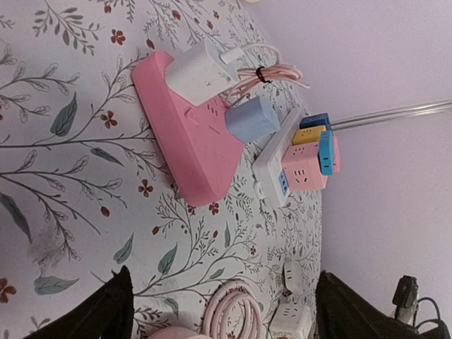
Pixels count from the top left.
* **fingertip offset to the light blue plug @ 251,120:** right 25 mm / up 30 mm / forward 158 mm
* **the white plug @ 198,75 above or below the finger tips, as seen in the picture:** above
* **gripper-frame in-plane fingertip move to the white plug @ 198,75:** left 19 mm / up 75 mm
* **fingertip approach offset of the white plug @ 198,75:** 115 mm
